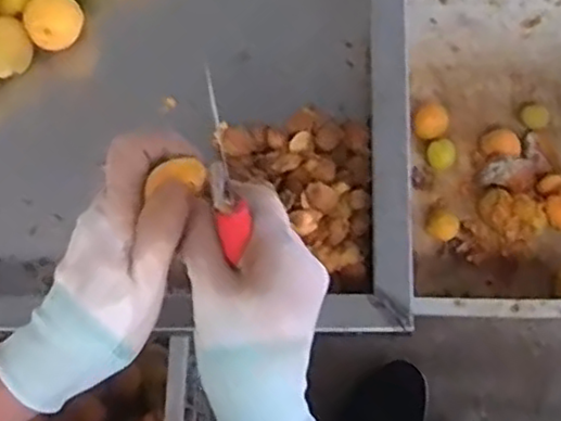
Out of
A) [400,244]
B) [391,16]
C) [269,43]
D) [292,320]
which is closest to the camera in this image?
[292,320]

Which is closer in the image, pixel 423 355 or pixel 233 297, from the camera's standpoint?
pixel 233 297

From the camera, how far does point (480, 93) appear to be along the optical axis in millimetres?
1032

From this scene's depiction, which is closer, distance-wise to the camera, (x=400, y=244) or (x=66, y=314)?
(x=66, y=314)

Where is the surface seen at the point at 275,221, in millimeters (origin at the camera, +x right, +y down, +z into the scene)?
(-3, 6, 389)

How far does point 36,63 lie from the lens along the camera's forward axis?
24.87 inches

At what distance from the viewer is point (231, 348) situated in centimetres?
37.2

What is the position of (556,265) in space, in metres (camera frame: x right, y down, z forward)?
(0.341, 0.068, 0.889)

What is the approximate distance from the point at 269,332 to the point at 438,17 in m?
0.67

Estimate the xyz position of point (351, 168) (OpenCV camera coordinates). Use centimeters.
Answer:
(5.4, -3.1, 56.2)

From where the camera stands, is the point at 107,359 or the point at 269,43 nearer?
the point at 107,359

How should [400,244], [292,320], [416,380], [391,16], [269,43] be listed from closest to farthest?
[292,320], [400,244], [391,16], [269,43], [416,380]

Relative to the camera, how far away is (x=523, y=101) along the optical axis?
982mm

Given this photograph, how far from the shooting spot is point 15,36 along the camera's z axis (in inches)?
23.63

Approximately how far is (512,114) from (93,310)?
2.472ft

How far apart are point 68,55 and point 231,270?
0.34 metres

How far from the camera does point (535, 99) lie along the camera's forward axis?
96.9 centimetres

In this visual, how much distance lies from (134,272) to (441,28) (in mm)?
677

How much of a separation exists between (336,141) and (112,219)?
23.1cm

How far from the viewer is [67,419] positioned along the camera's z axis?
811 millimetres

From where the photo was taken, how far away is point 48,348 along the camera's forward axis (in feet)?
1.24

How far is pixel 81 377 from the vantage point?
0.38 metres

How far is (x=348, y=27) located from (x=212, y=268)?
30.6 centimetres
